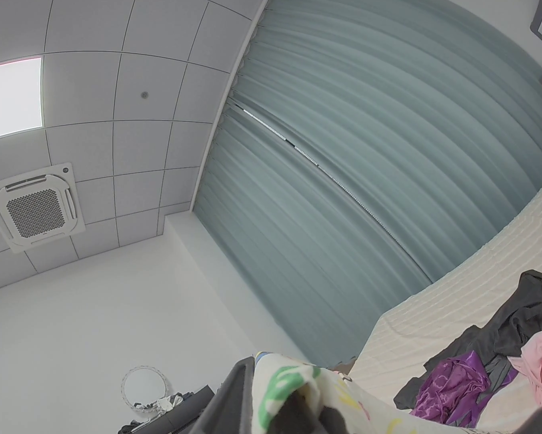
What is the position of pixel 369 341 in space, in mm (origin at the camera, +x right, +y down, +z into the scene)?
(596, 703, 1021)

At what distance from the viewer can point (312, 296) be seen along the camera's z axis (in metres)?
1.937

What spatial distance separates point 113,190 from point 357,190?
241.0cm

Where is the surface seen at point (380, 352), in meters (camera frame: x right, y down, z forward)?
(0.548, 0.625, 0.809)

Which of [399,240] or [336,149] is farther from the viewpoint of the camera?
[336,149]

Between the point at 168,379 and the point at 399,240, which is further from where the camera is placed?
the point at 168,379

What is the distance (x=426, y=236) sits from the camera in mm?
1229

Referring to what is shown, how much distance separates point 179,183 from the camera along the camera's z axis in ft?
8.543

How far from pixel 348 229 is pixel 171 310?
86.41 inches

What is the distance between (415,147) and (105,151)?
2528mm

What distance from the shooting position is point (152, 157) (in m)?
2.053

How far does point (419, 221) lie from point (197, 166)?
2.496 metres

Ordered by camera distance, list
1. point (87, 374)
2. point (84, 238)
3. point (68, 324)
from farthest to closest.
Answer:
point (84, 238), point (68, 324), point (87, 374)

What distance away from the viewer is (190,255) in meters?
2.498

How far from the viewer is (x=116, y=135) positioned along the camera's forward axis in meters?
1.600

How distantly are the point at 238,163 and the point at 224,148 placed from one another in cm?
30.3

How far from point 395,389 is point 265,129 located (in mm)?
2064

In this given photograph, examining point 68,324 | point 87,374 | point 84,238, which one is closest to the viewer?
point 87,374

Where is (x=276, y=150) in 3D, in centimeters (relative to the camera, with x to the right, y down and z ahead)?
(5.3, -61.6, 191.3)

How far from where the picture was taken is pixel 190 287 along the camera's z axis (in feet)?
8.406

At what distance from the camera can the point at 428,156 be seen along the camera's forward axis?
1.158m

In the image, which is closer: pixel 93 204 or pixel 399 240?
pixel 399 240

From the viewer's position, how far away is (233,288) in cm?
242.0
